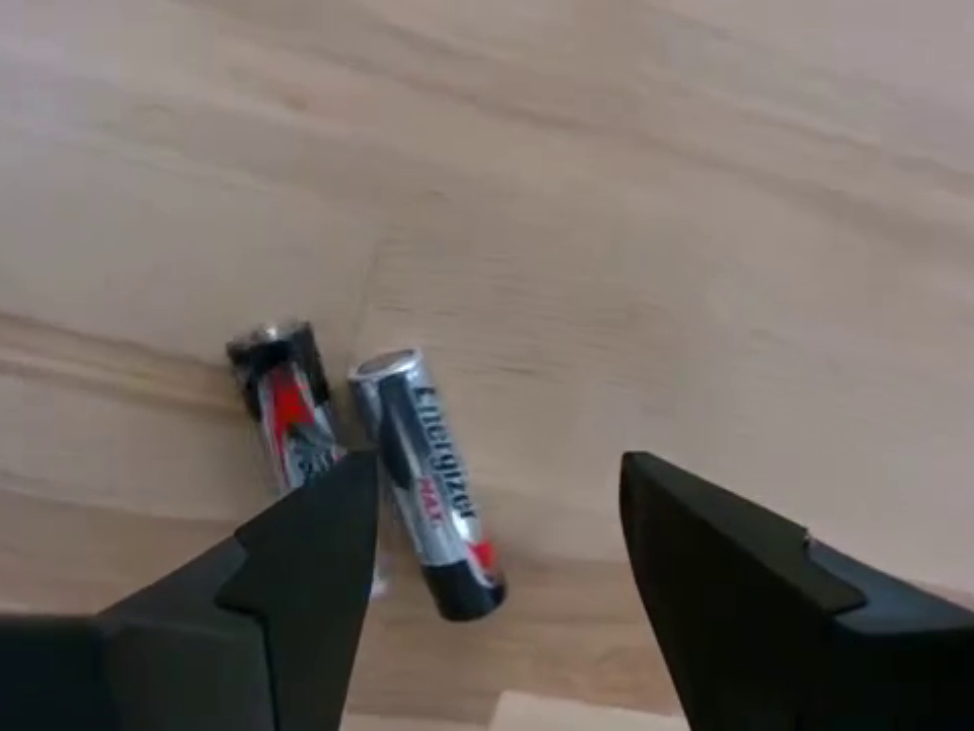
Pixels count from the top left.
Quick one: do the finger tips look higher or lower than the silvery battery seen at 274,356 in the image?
lower
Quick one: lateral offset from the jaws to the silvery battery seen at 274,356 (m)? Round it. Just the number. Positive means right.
-0.04
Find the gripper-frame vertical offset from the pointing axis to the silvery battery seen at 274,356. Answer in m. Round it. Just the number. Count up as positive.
0.02
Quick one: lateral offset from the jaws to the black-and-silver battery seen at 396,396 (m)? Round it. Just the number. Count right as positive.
-0.02
